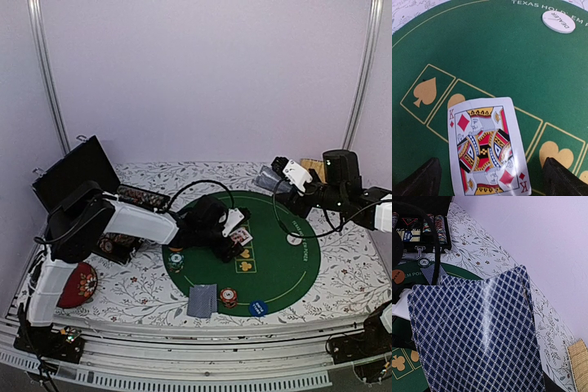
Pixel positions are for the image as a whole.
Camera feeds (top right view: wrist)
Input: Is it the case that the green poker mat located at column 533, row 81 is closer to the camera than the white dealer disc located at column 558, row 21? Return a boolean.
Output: true
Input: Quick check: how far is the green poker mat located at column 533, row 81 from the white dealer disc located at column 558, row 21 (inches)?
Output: 4.1 inches
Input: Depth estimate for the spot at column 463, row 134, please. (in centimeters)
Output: 10.6 centimeters
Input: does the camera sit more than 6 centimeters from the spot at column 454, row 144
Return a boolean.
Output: true
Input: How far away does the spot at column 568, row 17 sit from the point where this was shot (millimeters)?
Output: 153 millimeters
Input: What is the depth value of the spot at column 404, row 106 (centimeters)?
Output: 12.8 centimeters
